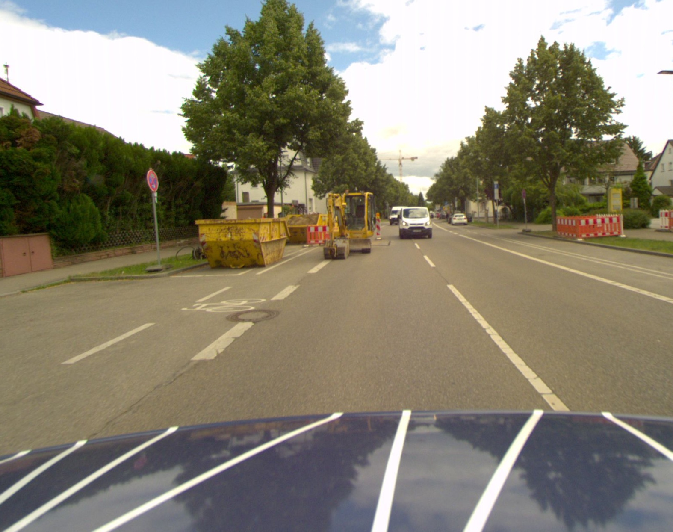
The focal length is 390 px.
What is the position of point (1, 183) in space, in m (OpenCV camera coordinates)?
(-8.62, -2.29, 11.95)

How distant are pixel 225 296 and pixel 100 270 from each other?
7.07m

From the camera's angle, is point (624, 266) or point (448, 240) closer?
point (624, 266)

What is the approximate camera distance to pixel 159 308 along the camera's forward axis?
828 cm

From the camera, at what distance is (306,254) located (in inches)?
681

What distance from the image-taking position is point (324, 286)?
31.5 ft

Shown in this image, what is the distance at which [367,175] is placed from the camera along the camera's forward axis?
47.5 m

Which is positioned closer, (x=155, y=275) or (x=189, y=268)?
(x=155, y=275)

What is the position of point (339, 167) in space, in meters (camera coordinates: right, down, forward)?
(0.73, -11.78, 46.28)

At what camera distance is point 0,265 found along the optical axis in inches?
483

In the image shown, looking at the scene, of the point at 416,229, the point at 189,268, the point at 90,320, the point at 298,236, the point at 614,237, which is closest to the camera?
the point at 90,320

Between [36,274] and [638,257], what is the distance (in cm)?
1860

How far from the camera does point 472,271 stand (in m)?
10.4

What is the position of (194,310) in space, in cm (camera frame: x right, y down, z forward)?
(-248, 76, 792)

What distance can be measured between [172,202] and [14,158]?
29.6 feet

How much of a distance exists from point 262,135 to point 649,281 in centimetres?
1903

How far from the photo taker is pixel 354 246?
1500 centimetres

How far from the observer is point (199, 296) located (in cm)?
929

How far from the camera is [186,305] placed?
848cm

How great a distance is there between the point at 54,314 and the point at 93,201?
8.22 m

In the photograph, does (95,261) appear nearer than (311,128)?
Yes

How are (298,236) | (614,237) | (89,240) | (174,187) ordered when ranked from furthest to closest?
(298,236), (174,187), (614,237), (89,240)

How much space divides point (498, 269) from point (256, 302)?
256 inches
